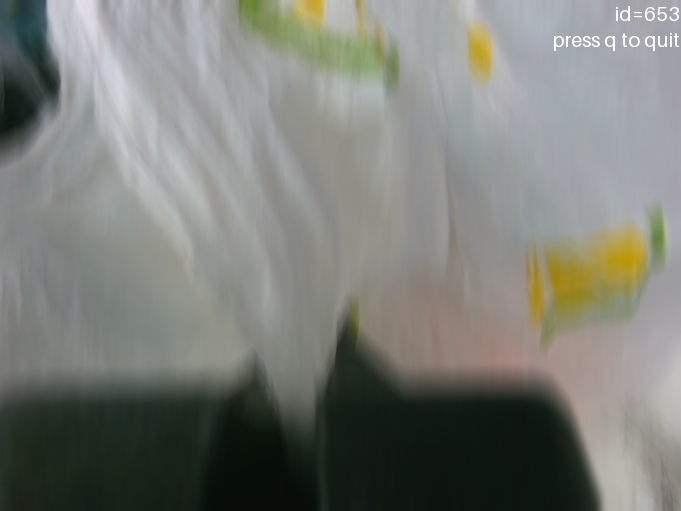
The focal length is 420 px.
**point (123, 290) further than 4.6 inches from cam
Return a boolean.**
true

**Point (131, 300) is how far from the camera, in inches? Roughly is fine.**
8

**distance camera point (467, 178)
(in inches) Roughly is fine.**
8

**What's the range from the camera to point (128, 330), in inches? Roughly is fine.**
8

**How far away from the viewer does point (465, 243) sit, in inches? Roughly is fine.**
8

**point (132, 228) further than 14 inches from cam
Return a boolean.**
false

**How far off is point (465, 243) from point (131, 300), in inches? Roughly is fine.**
6

